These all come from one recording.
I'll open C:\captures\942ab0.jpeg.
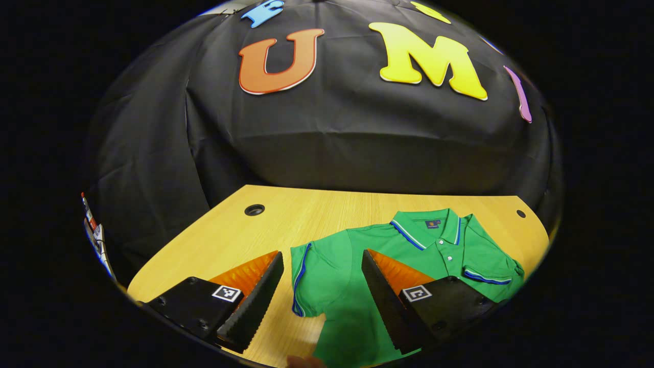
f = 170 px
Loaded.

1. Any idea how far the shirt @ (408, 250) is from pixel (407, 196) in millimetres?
217
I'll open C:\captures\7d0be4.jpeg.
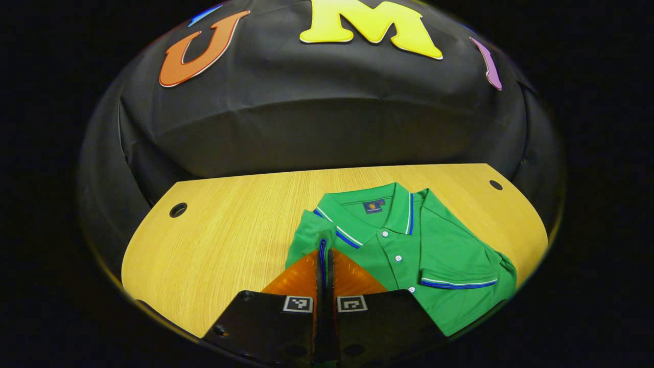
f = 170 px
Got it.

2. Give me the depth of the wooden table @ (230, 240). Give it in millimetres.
196
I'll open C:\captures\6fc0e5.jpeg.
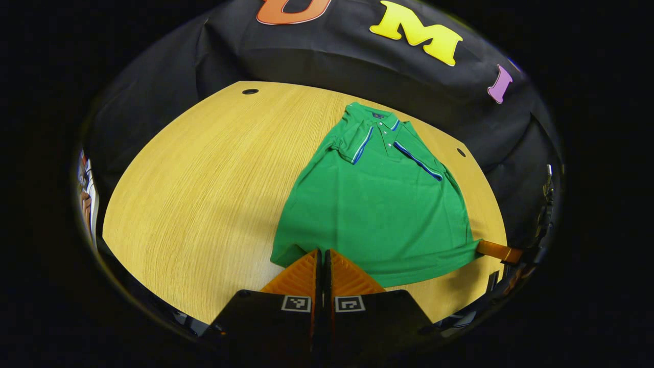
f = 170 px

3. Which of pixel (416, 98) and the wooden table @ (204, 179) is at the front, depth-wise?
wooden table @ (204, 179)
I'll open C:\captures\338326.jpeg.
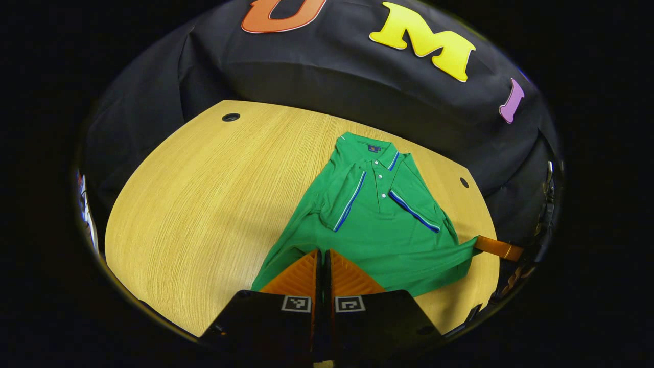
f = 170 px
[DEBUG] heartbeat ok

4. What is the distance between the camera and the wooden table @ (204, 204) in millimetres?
209
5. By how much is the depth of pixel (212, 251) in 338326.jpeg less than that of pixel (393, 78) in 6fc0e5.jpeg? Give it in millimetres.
254
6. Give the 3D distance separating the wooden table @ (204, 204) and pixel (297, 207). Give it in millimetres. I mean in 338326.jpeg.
157
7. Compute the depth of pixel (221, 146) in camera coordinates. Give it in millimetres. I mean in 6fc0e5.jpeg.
248
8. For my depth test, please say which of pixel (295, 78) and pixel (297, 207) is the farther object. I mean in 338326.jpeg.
pixel (295, 78)
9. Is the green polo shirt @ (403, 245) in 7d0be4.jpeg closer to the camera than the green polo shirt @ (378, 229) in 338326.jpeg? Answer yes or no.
yes
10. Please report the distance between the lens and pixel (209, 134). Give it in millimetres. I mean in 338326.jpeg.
314
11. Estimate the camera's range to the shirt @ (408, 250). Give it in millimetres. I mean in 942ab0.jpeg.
221
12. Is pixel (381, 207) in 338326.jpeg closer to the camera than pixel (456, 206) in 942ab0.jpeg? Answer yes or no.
yes
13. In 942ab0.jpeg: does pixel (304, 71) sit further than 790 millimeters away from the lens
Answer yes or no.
no
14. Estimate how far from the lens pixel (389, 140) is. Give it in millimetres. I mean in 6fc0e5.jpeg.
354
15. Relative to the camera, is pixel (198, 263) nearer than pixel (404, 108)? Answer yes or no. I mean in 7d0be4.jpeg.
yes
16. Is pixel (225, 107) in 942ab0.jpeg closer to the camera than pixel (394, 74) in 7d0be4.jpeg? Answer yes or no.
no
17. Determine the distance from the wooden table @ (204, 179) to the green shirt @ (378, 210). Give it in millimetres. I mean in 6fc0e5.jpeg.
274
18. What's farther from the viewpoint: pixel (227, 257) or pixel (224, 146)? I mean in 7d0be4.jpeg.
pixel (224, 146)
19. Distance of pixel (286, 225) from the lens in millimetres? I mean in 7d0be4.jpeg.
225
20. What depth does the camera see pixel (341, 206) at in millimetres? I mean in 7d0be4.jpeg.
245
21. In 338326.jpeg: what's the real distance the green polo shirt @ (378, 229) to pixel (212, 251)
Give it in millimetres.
256
